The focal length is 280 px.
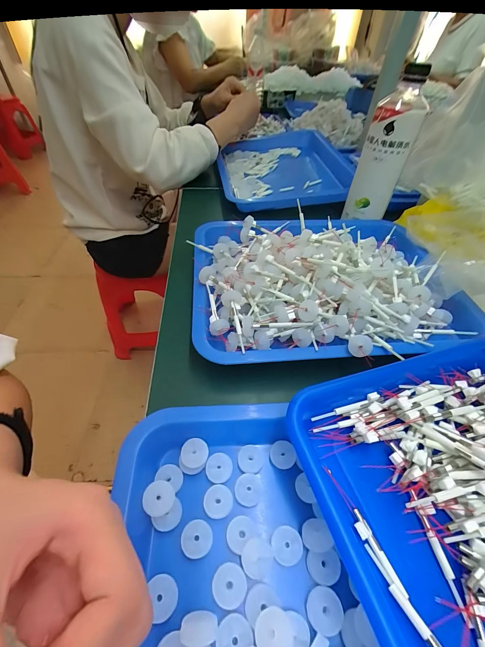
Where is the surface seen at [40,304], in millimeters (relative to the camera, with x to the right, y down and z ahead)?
(-1032, -99, 1408)

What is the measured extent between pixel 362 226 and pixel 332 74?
5.636ft

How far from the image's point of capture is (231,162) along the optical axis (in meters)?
0.691

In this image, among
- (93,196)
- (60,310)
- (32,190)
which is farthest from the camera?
(32,190)

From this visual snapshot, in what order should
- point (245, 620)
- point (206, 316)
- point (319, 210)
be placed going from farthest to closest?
point (319, 210)
point (206, 316)
point (245, 620)

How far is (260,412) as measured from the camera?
22.6 centimetres

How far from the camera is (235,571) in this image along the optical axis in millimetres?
178

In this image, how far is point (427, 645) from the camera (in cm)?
13.6

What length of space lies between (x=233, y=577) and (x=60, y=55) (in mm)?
727

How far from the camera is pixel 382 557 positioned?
16.1 cm

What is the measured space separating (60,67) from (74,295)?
3.713 feet

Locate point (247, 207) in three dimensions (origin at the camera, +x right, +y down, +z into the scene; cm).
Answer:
(0.9, -21.2, 50.4)

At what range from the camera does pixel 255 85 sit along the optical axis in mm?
1063

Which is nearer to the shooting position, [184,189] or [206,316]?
[206,316]

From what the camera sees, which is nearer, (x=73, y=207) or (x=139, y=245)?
(x=73, y=207)

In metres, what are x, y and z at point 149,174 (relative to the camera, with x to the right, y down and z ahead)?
(-0.176, -0.283, 0.524)

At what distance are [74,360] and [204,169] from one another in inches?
40.42

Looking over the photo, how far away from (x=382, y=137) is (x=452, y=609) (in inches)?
19.05

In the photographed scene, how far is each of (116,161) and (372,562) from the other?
68.1cm

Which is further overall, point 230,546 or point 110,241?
point 110,241

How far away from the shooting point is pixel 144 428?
21.4cm

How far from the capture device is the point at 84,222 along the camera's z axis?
708 mm

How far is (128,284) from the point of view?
0.931 meters
